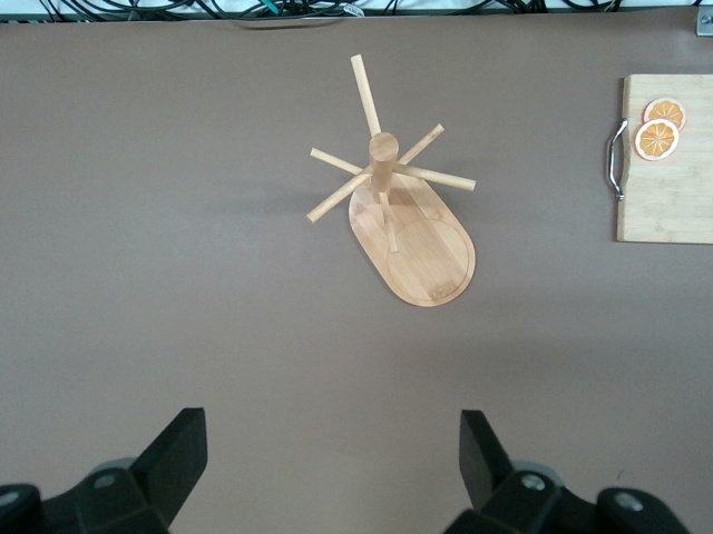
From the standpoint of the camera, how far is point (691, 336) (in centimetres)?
63.6

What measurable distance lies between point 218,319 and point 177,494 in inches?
21.49

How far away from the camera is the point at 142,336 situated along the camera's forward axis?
2.159 ft

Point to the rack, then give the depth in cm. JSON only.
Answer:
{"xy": [418, 244], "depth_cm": 63.3}

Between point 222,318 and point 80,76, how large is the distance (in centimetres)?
42.6

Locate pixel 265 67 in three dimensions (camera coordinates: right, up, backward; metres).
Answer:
(-0.141, 0.305, -0.641)

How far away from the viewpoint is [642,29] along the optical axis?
2.040ft

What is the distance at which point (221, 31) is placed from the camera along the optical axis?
0.641 metres

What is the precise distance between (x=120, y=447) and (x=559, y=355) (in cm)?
68.6

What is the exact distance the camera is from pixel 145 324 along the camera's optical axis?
2.156ft

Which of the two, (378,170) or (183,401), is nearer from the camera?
(378,170)

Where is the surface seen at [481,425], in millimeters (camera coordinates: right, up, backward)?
(39, -49, -136)

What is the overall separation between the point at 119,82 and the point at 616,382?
873 mm

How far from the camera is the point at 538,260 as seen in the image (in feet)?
2.095

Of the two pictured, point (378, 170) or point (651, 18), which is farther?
point (651, 18)

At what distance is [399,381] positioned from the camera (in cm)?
65.0

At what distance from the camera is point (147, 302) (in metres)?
0.656
